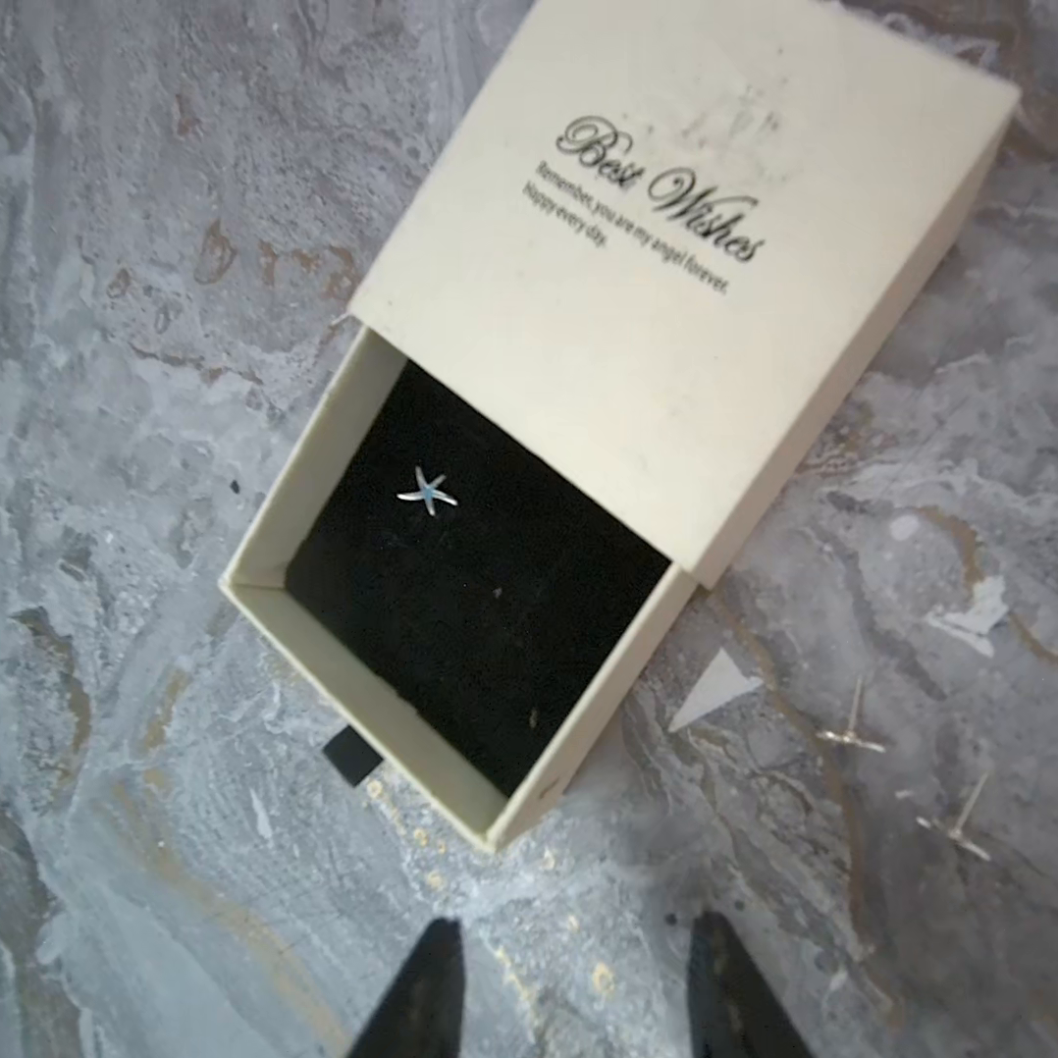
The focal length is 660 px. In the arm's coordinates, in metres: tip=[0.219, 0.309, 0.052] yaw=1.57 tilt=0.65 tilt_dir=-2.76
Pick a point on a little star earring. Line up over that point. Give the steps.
Little star earring: at (428, 491)
Going straight down, the gripper lands at: (640, 877)
Gap right in the picture ≈ -0.043 m
Gap up in the picture ≈ 0.074 m
Picture right, in the arm's axes = (cos(yaw), sin(yaw)) = (cos(1.57), sin(1.57)) = (0.001, 1.000)
Picture up, in the arm's axes = (-sin(yaw), cos(yaw)) = (-1.000, 0.001)
Move = gap right · picture right + gap up · picture up = -0.043 · (0.001, 1.000) + 0.074 · (-1.000, 0.001) = (-0.074, -0.043) m
New position = tip + move = (0.219, 0.309) + (-0.074, -0.043) = (0.145, 0.266) m
Distance to move = √((-0.074)² + (-0.043)²) = 0.086 m
Lined up to begin with (within 0.02 m)? 0.086 ≥ 0.02, so no
